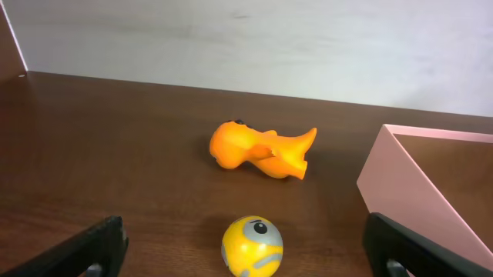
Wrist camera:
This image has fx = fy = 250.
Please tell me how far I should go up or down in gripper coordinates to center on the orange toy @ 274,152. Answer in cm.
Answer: 8.5 centimeters down
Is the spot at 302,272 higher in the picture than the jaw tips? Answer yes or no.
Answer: no
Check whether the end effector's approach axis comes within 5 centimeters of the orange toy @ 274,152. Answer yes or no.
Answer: no
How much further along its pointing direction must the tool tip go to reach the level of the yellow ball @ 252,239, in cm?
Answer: 8.8 centimeters
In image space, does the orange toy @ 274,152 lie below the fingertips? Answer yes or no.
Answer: no
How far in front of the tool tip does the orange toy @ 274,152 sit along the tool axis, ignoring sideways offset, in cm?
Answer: 21.1 centimeters
